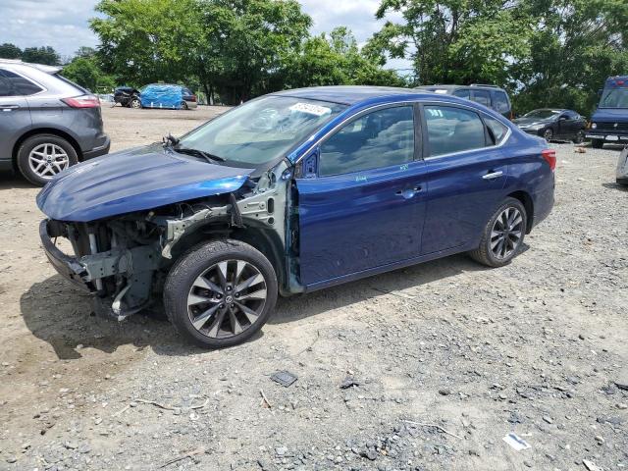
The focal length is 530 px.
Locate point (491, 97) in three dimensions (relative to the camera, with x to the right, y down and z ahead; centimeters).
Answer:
(500, -389, 1489)

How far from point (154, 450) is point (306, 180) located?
1931mm

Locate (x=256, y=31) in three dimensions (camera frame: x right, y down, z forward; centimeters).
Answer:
(-426, -1512, 3919)

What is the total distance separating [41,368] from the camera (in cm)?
331

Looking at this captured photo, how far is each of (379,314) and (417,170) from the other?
1.19m

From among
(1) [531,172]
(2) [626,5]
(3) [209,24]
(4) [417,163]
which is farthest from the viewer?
(3) [209,24]

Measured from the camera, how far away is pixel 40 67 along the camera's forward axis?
7.57 m

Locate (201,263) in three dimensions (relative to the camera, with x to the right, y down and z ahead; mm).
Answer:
(-714, 178, 3354)

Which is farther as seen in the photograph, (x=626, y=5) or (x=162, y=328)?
(x=626, y=5)

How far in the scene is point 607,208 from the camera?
7973 millimetres

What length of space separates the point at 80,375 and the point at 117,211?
1042 mm

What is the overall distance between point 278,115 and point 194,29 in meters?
45.6

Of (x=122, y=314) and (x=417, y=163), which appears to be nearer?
(x=122, y=314)

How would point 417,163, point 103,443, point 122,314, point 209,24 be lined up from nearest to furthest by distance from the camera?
1. point 103,443
2. point 122,314
3. point 417,163
4. point 209,24

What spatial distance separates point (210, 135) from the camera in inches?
175

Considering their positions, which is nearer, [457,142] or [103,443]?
[103,443]

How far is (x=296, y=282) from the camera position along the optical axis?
149 inches

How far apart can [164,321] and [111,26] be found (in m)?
49.7

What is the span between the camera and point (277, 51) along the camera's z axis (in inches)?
1538

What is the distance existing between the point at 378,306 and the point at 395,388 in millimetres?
1148

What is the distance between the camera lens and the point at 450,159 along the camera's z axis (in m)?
4.46

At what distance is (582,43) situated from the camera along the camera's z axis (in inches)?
1182

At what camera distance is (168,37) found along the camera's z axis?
4616cm
